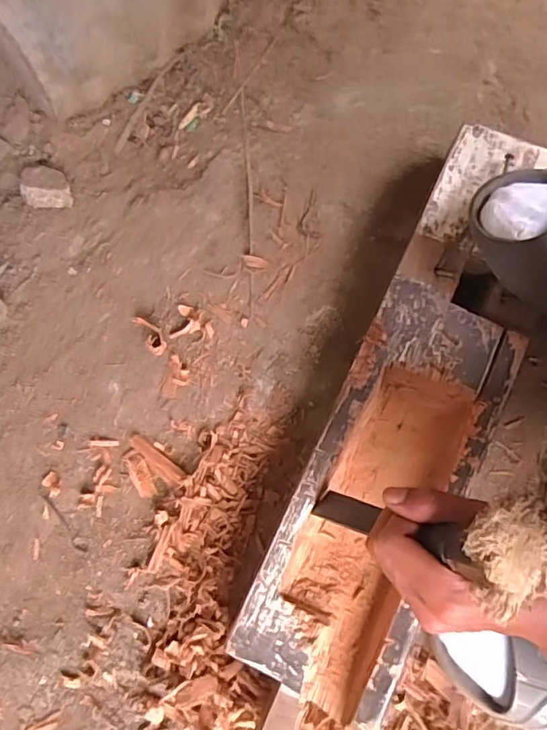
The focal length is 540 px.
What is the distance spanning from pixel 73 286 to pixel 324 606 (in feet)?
1.297

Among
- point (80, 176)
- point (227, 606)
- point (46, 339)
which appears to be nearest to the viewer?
point (227, 606)

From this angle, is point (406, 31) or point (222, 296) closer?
point (222, 296)

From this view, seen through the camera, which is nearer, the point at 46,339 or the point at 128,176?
the point at 46,339

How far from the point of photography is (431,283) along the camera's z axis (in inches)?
19.65

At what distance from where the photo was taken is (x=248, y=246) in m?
0.568

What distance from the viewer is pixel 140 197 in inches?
23.38

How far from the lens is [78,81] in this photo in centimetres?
58.3

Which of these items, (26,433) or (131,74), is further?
(131,74)

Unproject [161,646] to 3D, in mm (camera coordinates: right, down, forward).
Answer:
(-99, 249, 474)

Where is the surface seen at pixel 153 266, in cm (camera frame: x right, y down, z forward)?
(-12.6, -10.3, 56.3)

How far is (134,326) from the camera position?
0.546 meters

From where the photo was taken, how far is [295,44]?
64.3cm

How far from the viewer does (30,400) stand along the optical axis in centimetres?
53.0

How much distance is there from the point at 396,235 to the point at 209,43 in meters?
0.337

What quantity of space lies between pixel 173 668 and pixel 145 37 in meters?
0.650

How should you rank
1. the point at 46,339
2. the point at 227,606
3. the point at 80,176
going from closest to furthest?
the point at 227,606 → the point at 46,339 → the point at 80,176

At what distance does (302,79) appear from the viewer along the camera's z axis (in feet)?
2.058

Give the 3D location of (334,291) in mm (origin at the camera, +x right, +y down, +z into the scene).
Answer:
(64, -77, 562)

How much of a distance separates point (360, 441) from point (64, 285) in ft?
1.126

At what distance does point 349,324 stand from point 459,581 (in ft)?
0.986

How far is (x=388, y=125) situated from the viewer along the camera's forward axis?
2.000 feet

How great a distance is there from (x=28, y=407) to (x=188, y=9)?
0.484 meters
